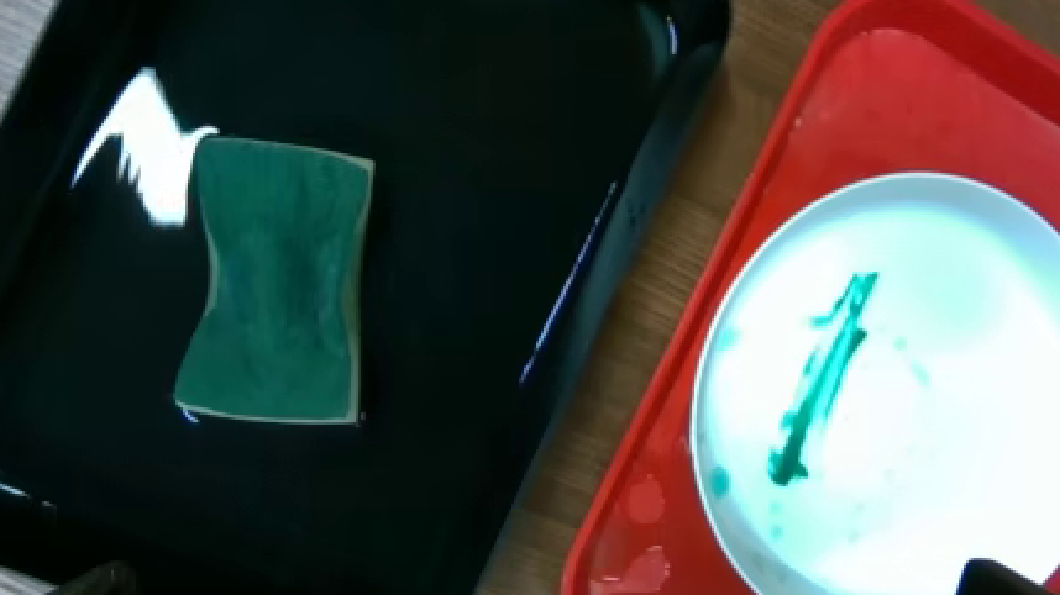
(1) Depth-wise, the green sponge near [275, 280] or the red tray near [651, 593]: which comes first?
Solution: green sponge
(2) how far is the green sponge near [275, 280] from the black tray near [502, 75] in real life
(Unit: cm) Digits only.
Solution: 11.0
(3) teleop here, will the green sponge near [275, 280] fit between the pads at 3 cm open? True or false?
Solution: false
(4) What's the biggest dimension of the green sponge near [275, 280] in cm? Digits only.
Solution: 8.7
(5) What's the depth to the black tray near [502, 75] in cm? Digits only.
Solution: 29.2
